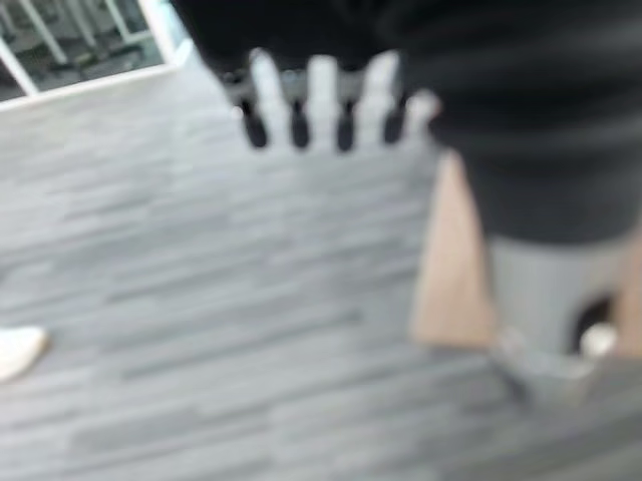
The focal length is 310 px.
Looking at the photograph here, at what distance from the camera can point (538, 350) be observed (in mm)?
199

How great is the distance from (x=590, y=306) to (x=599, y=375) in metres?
0.40

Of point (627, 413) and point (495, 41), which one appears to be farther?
point (627, 413)

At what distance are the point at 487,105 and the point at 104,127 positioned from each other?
58.71 inches

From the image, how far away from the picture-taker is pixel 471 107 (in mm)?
84

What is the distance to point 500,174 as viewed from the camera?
0.303 feet

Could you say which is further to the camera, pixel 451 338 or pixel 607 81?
pixel 451 338

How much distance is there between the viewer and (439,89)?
0.09 meters

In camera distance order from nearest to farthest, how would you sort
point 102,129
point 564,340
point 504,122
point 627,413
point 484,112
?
point 484,112
point 504,122
point 564,340
point 627,413
point 102,129

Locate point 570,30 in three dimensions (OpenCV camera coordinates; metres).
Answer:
(0.070, -0.066, 0.089)

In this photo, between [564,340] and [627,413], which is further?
[627,413]

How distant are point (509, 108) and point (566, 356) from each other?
0.17m

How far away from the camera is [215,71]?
0.10m

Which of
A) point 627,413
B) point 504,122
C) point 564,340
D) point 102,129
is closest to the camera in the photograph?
point 504,122

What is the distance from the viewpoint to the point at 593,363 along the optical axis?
0.20 m

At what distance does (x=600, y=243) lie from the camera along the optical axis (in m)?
0.14

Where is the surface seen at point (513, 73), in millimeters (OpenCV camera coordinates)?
(60, -60, 102)

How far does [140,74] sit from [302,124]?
74.47 inches

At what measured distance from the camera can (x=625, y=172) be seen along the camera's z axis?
0.390 feet

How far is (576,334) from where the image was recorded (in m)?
0.18

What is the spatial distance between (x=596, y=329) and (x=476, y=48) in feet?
0.59

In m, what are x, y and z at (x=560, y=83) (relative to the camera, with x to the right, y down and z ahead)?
(0.074, -0.056, 0.100)
